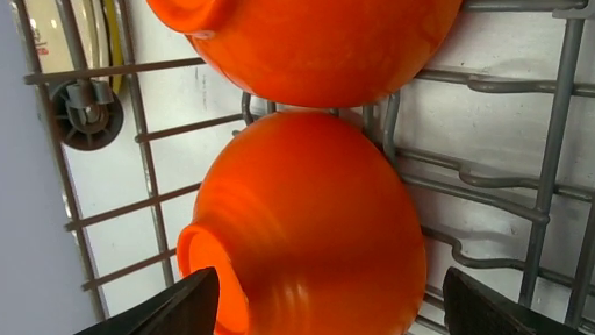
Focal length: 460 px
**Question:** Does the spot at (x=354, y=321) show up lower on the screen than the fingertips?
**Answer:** yes

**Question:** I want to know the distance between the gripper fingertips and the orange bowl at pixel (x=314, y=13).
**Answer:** 75 mm

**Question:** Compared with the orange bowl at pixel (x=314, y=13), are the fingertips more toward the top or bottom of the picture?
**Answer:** bottom

